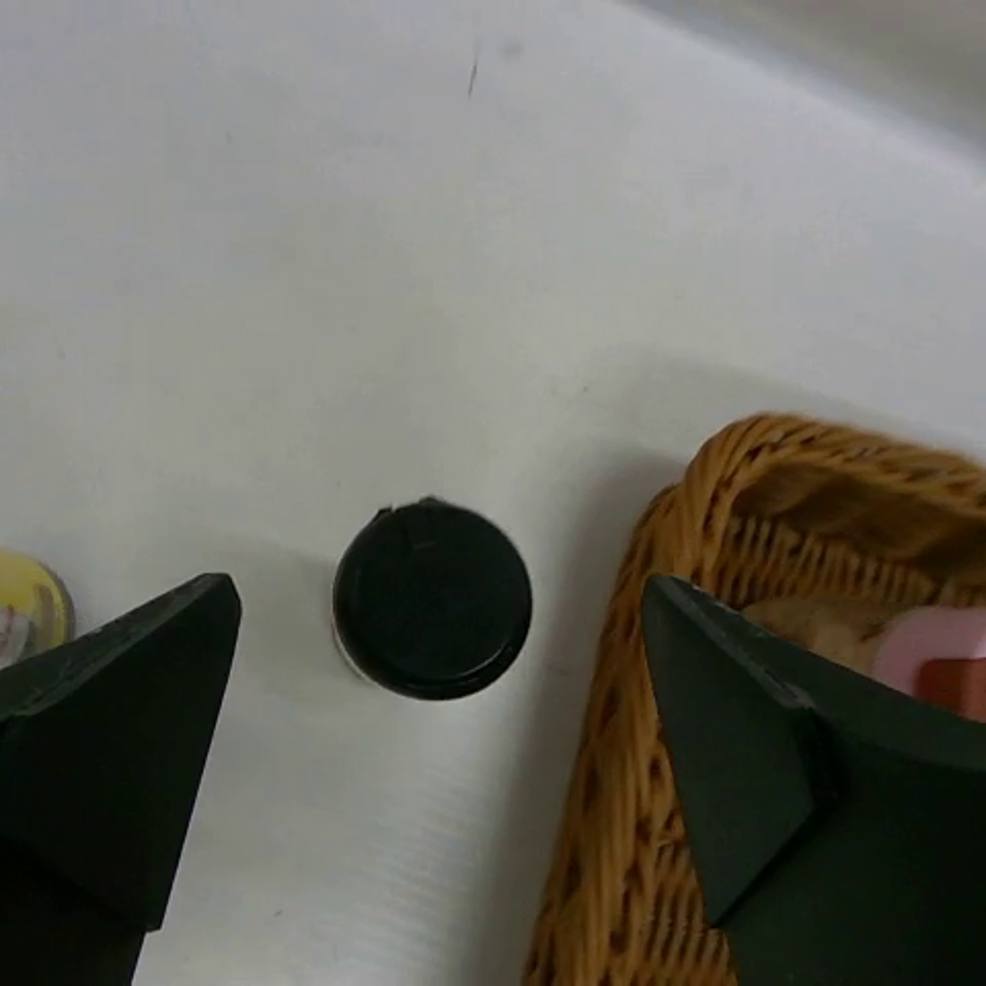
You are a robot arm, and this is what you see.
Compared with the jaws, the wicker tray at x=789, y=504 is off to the right.
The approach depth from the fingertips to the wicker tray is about 3.5 in.
